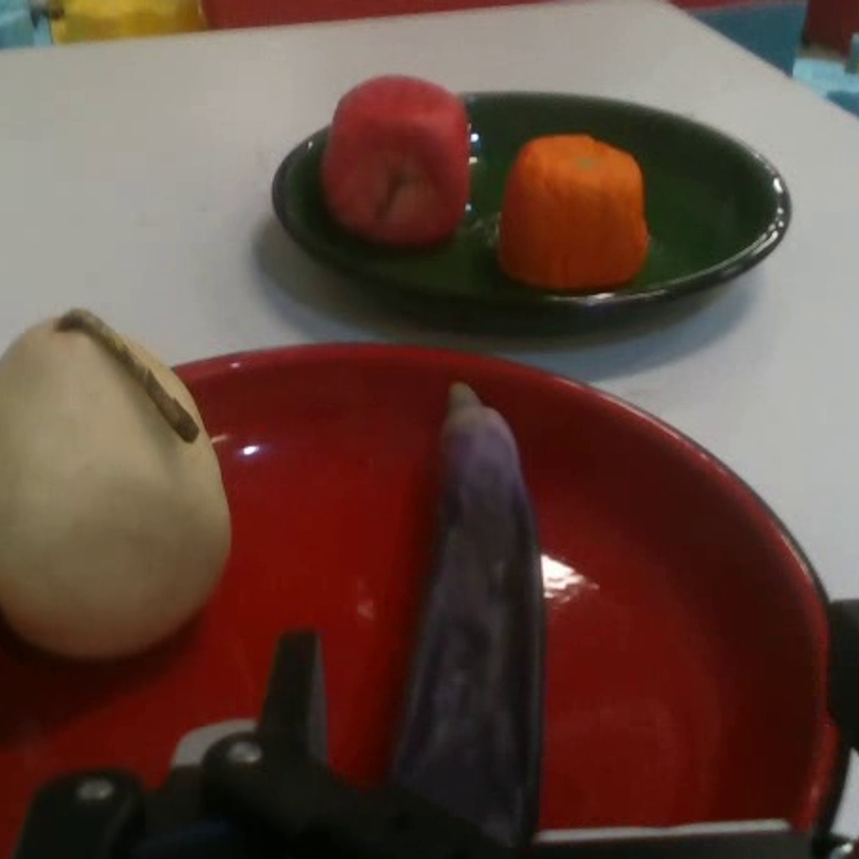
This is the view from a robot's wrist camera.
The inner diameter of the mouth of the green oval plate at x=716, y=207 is 0.201 meters.
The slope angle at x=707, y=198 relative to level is 33 deg.
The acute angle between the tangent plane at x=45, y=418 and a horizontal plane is 41 deg.
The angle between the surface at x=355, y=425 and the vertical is 45 deg.
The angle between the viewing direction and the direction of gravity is 54 deg.
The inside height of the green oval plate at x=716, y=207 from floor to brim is 0.030 meters.
